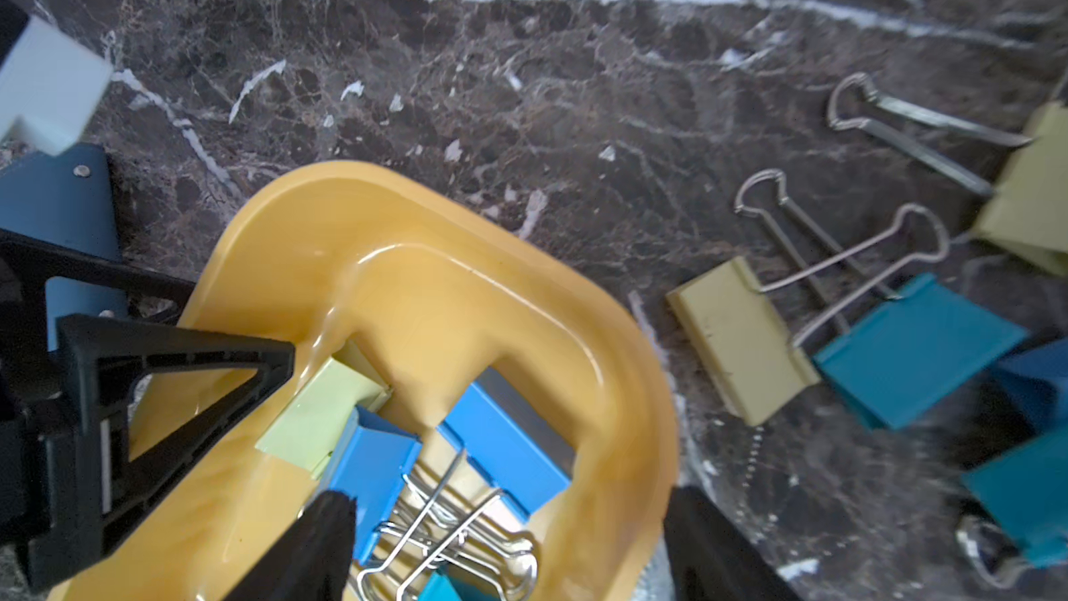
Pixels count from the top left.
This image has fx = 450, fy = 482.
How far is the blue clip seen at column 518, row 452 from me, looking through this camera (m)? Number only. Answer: 0.173
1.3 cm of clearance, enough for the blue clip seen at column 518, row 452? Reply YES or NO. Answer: NO.
